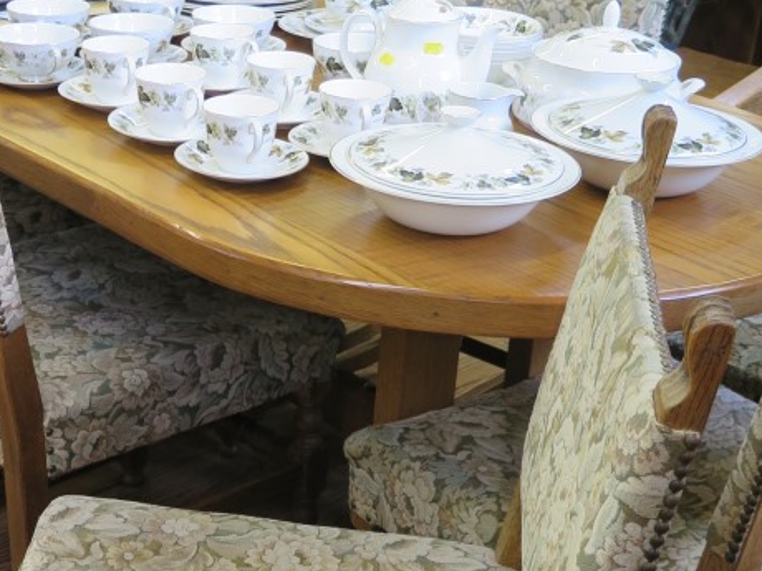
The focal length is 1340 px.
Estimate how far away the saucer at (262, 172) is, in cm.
151.1
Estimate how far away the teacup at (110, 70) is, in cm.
173.3
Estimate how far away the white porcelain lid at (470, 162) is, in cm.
141.7
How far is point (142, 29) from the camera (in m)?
1.89
